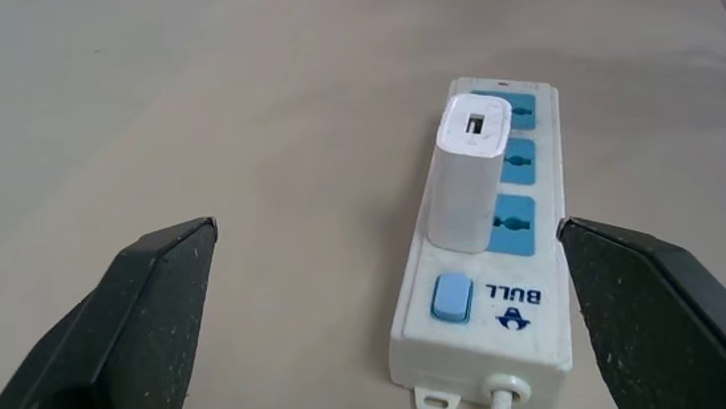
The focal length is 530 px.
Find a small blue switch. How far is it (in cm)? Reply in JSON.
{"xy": [451, 298], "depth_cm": 16.6}
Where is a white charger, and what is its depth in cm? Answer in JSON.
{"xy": [467, 173], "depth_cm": 16.2}
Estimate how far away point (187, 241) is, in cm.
8.5
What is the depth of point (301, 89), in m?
0.335
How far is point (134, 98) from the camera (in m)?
0.345
